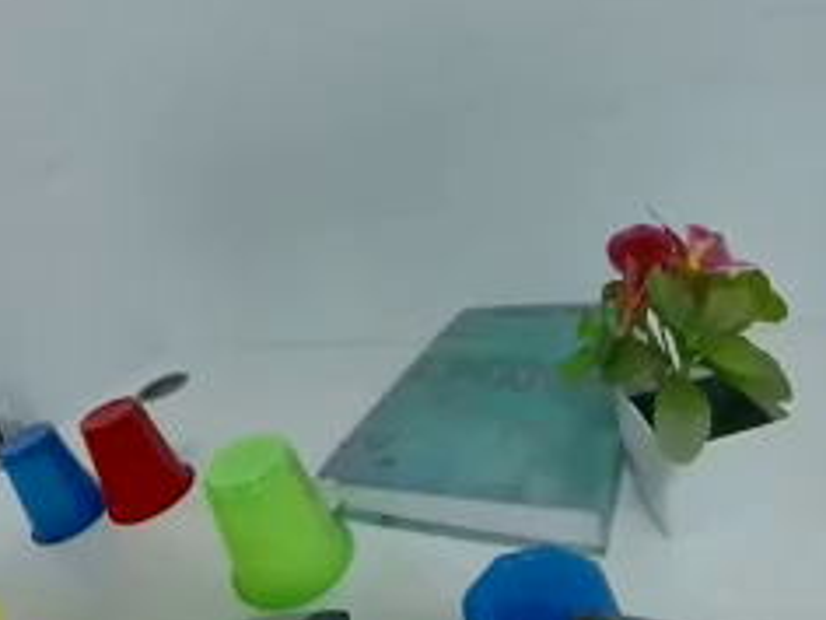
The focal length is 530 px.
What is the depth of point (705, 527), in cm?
24.9
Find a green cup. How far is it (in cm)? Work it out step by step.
Location: (285, 541)
Edges: (223, 536), (327, 504)
Size in the image = sqrt((327 - 223)^2 + (536 - 504)^2) = 109 px
Real size: about 5.5 cm
Depth = focal length * real size / size in the image = 530 * 5.5 / 109 = 26.7 cm
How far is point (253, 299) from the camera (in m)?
0.59
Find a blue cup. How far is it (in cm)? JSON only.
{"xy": [519, 611], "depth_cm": 15.2}
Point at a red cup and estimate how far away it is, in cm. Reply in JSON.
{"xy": [138, 474], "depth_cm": 34.6}
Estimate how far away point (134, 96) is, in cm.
51.1
